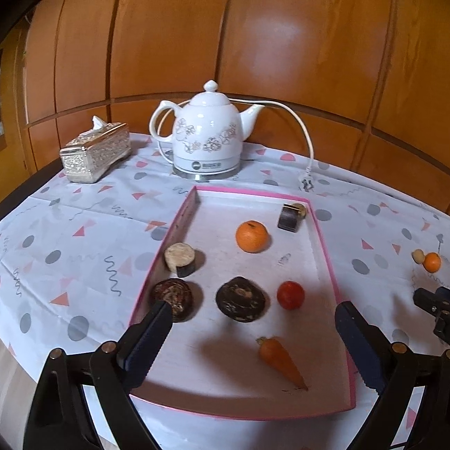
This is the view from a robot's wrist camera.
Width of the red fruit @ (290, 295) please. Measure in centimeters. My estimate is 2.9 cm.
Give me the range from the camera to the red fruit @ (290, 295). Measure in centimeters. Its depth is about 20.3 cm.
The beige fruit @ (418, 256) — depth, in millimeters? Its depth is about 312 mm.
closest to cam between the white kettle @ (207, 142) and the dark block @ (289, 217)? The dark block is closer.
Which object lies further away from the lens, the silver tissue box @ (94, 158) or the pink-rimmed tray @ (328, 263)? The silver tissue box, it's more distant.
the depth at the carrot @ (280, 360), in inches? Roughly 6.2 in from the viewpoint.
